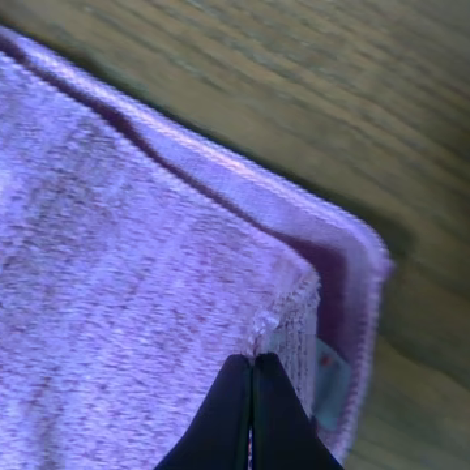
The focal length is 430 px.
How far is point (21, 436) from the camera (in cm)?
12.4
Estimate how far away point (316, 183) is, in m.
0.139
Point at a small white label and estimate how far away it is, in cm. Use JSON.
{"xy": [325, 380], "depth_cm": 13.2}
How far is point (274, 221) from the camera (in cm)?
13.7
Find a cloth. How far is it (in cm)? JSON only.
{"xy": [33, 263], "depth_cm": 12.9}
